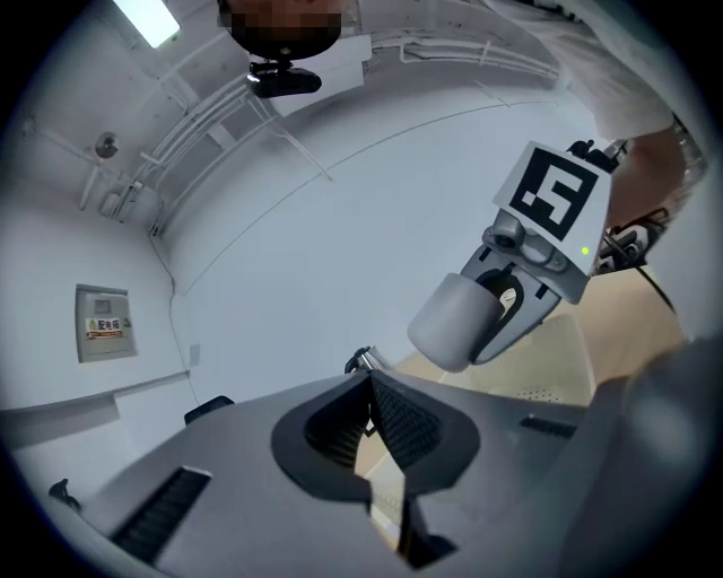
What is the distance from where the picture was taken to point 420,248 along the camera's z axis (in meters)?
0.985

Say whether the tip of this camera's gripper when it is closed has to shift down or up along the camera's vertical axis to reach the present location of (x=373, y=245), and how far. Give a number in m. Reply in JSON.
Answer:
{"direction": "up", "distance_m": 0.308}

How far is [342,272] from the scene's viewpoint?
0.995 meters

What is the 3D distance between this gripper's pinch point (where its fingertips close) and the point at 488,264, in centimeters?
15.5

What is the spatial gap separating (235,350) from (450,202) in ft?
5.839

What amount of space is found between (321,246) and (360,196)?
0.416 metres

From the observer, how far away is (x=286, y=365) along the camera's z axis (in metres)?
0.967

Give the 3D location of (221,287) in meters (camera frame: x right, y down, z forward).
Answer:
(-1.022, -0.006, 1.029)

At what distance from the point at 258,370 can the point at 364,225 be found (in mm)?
1180

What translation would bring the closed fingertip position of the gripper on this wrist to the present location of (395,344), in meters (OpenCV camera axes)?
(0.181, 0.276, 0.840)

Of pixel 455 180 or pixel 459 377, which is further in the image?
pixel 455 180

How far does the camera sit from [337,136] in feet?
3.553

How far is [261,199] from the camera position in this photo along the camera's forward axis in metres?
1.067

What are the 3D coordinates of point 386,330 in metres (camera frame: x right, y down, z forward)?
(0.136, 0.243, 0.958)

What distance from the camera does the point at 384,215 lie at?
101.3 cm

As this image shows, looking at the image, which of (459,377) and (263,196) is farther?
(263,196)

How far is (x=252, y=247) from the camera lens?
1038mm

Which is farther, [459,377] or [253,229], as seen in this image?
[253,229]

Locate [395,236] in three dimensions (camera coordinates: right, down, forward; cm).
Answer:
(19.7, -31.3, 99.8)

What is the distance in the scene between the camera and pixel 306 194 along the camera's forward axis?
3.444ft

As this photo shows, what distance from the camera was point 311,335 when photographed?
0.976m

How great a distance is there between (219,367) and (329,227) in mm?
1295

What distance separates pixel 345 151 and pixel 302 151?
1.065 feet

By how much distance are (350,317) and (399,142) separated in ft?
4.367

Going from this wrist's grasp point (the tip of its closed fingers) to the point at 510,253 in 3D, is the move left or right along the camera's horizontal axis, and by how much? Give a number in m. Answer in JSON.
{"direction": "right", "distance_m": 0.129}
